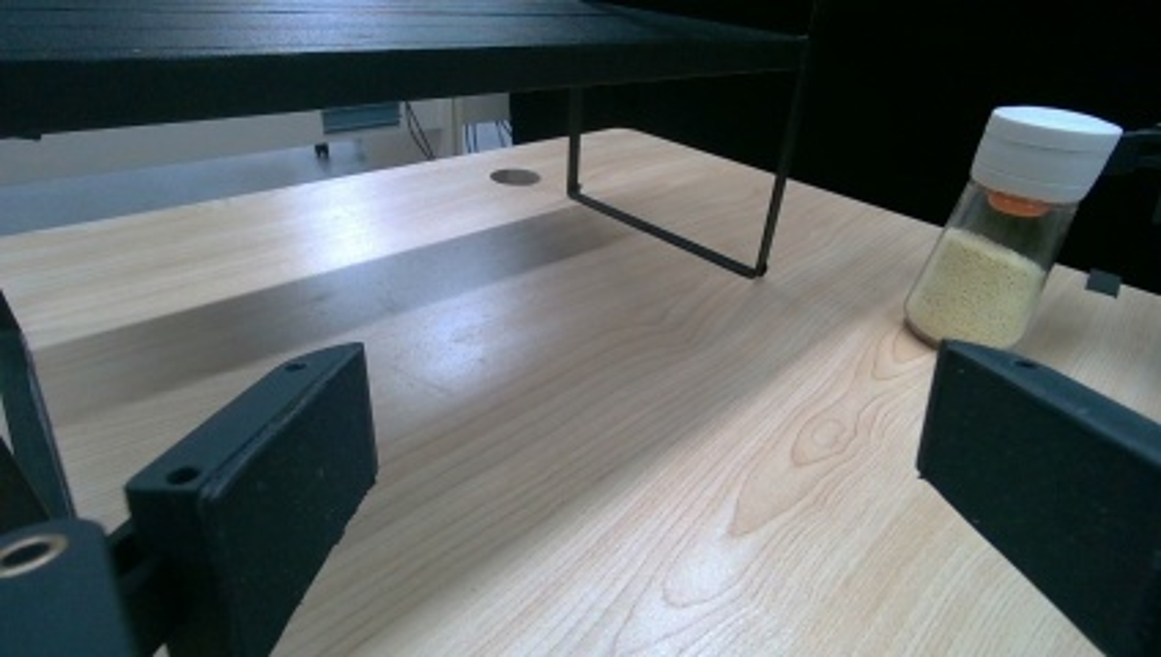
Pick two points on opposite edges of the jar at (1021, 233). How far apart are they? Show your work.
True size ≈ 5.6 cm
Edge pixels: (959, 202), (1059, 252)
Size in pixels = √((1059 − 959)² + (252 − 202)²) = 112 px
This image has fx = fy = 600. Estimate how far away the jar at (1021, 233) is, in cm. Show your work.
Distance = focal length × true size ÷ size in pixels = 600 × 5.6 ÷ 112 = 30.0 cm
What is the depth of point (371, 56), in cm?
16.5
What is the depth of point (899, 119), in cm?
79.1
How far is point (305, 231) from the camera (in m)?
0.442
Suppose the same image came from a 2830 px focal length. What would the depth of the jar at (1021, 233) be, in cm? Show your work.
Distance = focal length × true size ÷ size in pixels = 2830 × 5.6 ÷ 112 = 141.5 cm
